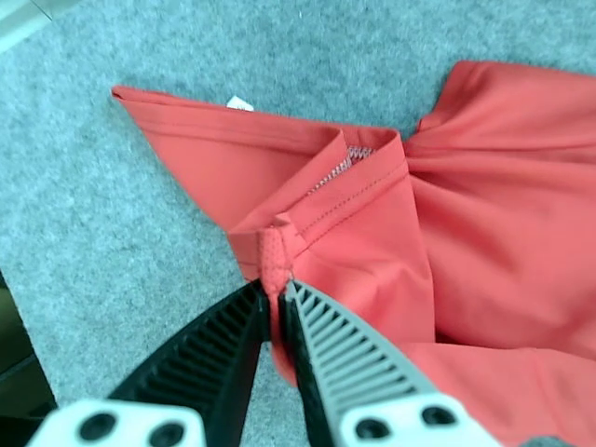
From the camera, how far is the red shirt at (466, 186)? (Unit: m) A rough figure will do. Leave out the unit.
0.18
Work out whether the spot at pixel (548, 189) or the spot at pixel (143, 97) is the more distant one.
spot at pixel (143, 97)
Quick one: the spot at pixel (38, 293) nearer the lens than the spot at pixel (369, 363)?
no
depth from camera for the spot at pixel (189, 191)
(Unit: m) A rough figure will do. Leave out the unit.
0.21
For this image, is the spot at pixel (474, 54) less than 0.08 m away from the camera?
no
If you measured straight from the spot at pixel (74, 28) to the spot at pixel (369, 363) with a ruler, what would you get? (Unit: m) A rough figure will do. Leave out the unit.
0.23
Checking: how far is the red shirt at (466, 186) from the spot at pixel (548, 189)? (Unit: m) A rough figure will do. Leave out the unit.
0.03
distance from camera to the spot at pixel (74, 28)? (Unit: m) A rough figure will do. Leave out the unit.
0.22
